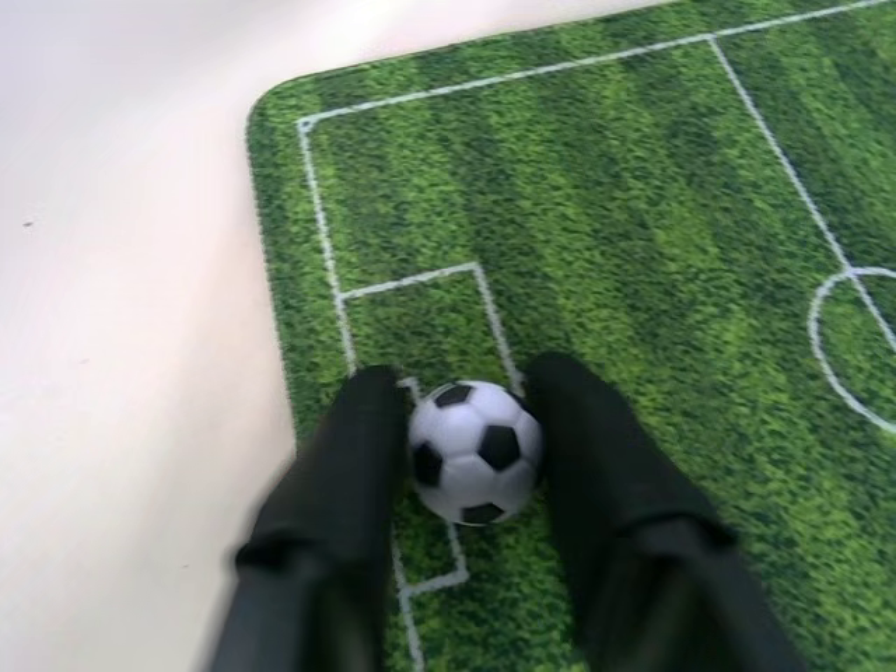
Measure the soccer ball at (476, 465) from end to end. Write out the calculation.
Real size ~ 2.2 cm
Edges: (476, 381), (476, 524)
Size in the image = 524 - 381 = 143 px
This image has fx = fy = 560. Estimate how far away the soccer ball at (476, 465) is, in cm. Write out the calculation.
Depth = focal length * real size / size in the image = 560 * 2.2 / 143 = 8.6 cm
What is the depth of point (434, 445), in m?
0.08
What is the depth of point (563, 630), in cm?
9.1
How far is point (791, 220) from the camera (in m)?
0.12
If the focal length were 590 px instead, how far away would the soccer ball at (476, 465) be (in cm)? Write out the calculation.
Depth = focal length * real size / size in the image = 590 * 2.2 / 143 = 9.1 cm
